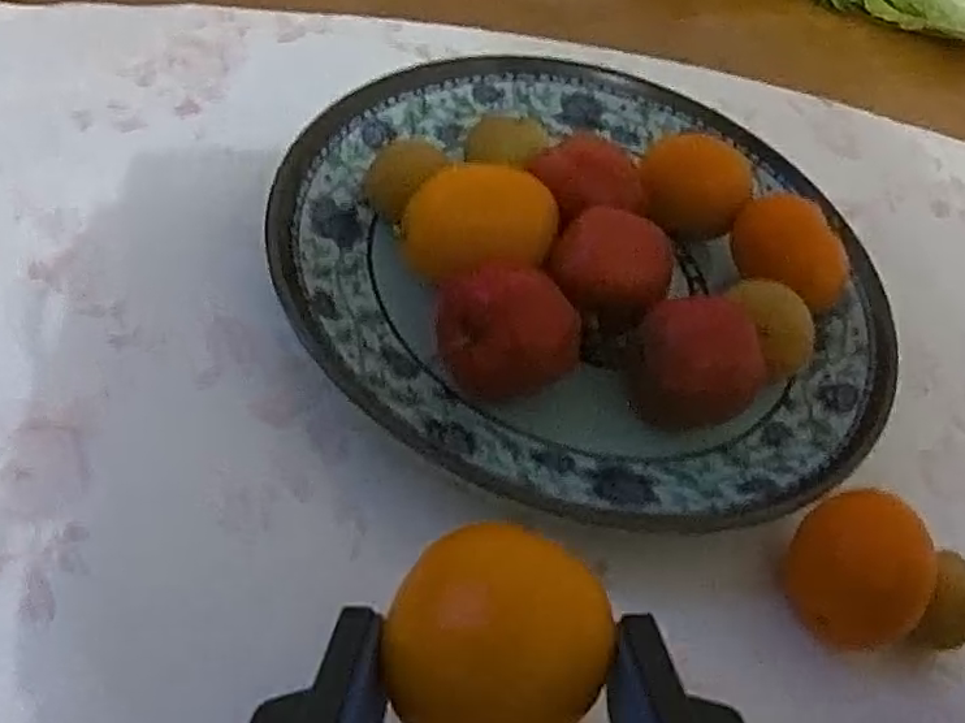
Were the photo printed and hung upside down on a wall, which of the orange at (497, 640) or the red apple at (505, 323) would be seen nearer the ceiling?
Answer:
the orange
Does a band rising from the image's bottom edge touch the orange at (497, 640) before it touches the red apple at (505, 323)?
Answer:
yes
To set a cup down right next to the white floral cloth at (20, 493), which side of the image should it go on, left or right?
Answer:
left
